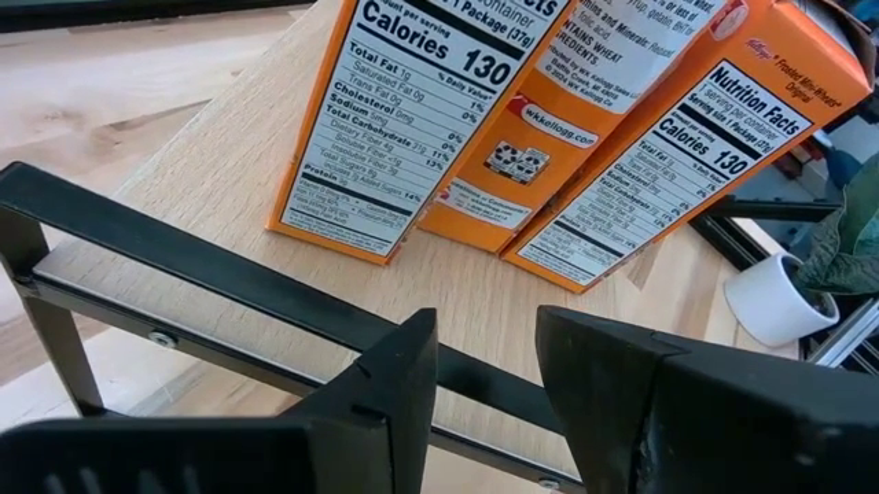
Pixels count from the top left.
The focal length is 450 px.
Should someone behind the camera, looking the same way, grab the orange box near [771, 76] with their left or right hand if they want to reach across their body? Answer: left
Would a person facing the camera need to reach to their left to get the orange box near [771, 76]? Answer: yes
